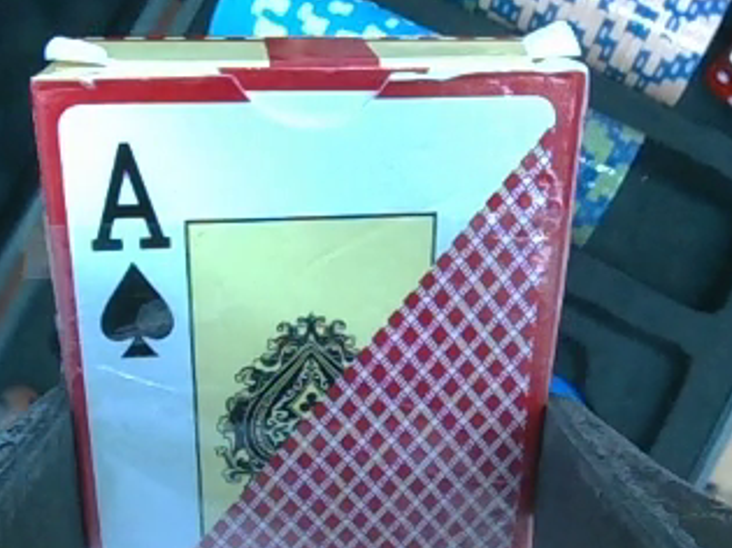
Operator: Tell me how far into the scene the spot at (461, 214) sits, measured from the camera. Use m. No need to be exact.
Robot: That's 0.12 m.
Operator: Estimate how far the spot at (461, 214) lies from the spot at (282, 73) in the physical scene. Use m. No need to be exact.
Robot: Roughly 0.03 m.
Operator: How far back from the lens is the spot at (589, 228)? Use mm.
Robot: Somewhere near 290 mm.
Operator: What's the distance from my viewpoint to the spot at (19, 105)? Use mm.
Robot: Close to 316 mm.
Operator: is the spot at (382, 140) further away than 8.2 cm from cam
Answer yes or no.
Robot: yes
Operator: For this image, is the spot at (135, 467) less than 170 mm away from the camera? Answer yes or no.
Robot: yes
